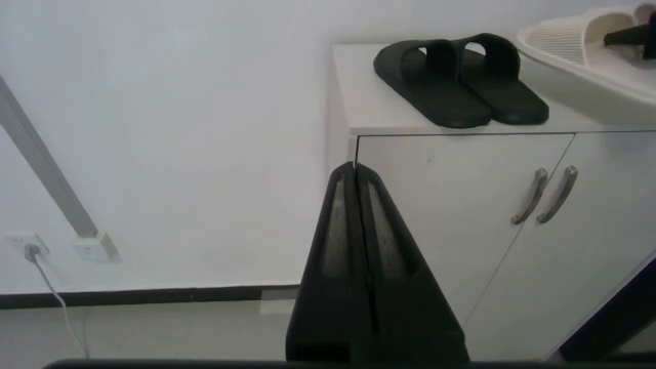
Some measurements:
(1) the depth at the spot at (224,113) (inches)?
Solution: Approximately 23.2 inches.
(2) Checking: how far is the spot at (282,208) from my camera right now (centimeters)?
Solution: Close to 74.1 centimeters.
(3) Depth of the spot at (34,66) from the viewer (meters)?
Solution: The camera is 0.516 meters from the spot at (34,66).
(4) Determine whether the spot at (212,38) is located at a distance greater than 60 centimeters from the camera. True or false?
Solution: False
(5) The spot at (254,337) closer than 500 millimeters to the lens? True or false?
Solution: False
